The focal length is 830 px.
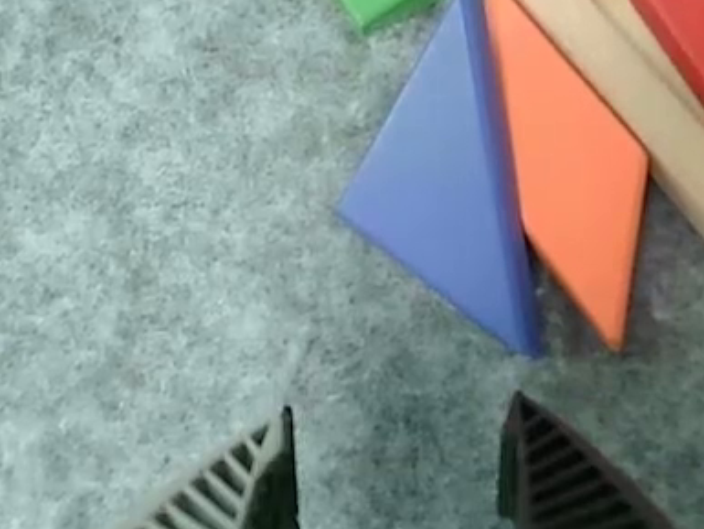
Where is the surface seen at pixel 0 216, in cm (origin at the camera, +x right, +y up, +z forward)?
(-7.1, 1.0, 17.1)

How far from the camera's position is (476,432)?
14.8 cm

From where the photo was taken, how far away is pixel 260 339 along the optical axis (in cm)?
15.8

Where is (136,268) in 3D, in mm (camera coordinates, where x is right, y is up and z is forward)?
(-43, -1, 164)

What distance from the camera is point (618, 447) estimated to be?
0.143 meters

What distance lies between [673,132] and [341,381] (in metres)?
0.075

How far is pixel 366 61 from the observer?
16.6cm

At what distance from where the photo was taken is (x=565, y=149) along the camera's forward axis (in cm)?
15.1

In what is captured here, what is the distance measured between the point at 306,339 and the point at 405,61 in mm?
58

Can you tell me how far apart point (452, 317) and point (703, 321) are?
0.043 m

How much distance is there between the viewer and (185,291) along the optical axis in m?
0.162

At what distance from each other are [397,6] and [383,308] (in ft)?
0.195

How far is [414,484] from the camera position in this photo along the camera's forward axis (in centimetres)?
14.8

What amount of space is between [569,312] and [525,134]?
3.3 cm

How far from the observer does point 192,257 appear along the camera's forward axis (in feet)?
0.535

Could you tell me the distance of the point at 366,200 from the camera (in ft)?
0.511

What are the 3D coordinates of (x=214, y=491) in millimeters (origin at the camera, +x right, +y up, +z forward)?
(-18, -29, 106)

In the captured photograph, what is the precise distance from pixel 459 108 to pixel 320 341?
5.0 centimetres
